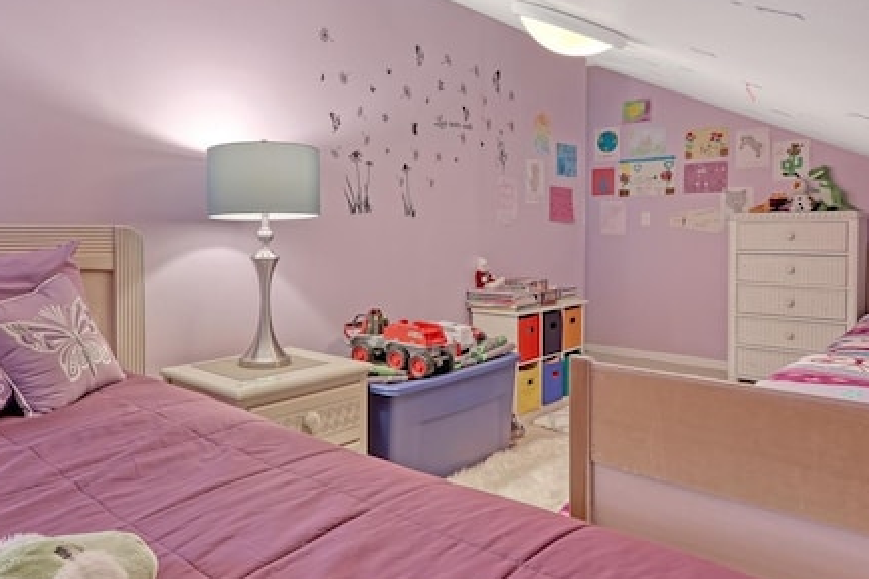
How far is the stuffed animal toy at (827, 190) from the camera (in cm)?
378.1
